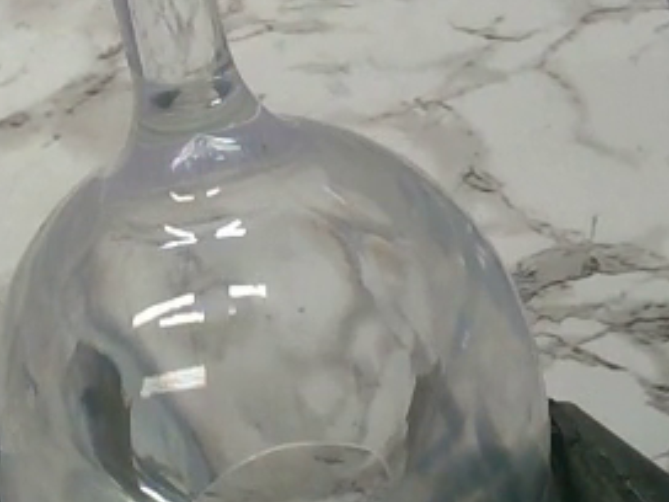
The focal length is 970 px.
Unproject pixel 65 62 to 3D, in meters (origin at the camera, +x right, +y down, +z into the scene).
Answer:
(-0.105, -0.073, 0.380)

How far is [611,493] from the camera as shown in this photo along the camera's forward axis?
0.106m

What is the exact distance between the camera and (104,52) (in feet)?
1.251

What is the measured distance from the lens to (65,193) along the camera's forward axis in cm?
34.4

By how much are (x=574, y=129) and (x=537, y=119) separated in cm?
1.3

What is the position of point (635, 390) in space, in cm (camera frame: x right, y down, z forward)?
(9.1, 4.2, 28.7)

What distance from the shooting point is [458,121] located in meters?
0.349

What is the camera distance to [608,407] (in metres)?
0.285

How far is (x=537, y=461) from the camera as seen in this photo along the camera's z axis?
12.8 centimetres

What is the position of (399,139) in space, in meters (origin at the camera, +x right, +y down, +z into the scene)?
(0.023, -0.040, 0.347)

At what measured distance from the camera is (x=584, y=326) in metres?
0.300

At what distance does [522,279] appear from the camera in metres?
0.311

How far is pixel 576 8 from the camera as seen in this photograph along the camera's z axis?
0.377 meters

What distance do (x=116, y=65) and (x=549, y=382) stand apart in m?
0.206

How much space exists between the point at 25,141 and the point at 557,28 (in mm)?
204
